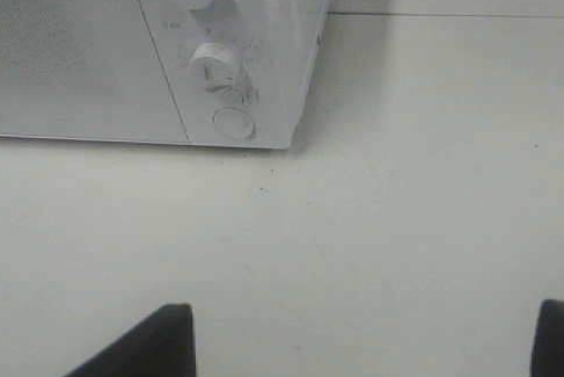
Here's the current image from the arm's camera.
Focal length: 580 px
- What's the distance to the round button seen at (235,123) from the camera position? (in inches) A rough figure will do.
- 20 inches.
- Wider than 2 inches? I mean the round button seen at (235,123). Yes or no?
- No.
